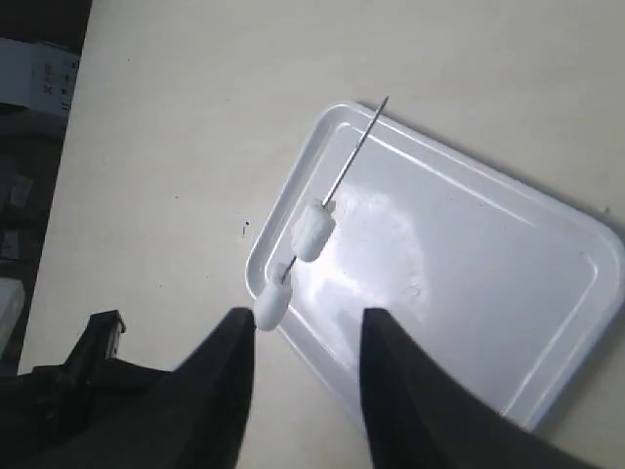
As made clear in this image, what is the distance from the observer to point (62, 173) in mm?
849

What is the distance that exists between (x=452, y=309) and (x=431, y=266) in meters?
0.031

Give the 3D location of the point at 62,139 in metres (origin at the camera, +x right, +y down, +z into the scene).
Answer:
(-0.862, -0.259, 1.682)

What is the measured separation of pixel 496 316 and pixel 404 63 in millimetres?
200

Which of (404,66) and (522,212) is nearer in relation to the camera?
(522,212)

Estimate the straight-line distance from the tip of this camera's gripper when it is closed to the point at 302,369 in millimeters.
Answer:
284

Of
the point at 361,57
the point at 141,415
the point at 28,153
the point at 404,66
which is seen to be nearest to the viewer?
the point at 141,415

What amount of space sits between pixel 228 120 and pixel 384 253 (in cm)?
26.2

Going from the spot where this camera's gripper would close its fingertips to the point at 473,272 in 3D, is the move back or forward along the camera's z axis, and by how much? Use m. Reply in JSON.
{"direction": "forward", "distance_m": 0.182}

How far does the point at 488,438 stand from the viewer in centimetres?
6.7

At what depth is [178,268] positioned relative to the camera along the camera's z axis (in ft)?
1.772

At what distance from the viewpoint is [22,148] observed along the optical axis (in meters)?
1.739

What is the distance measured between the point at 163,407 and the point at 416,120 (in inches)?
12.46

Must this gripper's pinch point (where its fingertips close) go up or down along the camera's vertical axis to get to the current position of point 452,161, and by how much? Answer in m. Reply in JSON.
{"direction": "up", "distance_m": 0.067}

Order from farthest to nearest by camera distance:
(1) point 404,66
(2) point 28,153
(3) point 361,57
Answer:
(2) point 28,153
(3) point 361,57
(1) point 404,66

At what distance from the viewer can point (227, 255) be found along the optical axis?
19.02 inches

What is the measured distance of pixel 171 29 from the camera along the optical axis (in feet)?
2.160

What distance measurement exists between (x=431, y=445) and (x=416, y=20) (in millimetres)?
366

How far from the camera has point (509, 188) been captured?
296mm

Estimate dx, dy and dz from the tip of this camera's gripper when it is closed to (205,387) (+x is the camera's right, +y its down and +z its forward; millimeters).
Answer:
(-17, -3, -40)

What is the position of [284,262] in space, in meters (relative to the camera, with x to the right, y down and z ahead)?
(-0.023, 0.043, 0.423)

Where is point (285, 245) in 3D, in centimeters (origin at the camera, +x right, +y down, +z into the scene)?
(-2.2, 2.8, 42.4)

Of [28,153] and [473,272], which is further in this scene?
[28,153]

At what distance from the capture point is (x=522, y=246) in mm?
286

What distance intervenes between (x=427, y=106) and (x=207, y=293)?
0.286 meters

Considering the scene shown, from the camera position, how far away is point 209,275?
49.7 centimetres

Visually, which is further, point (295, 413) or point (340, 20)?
point (340, 20)
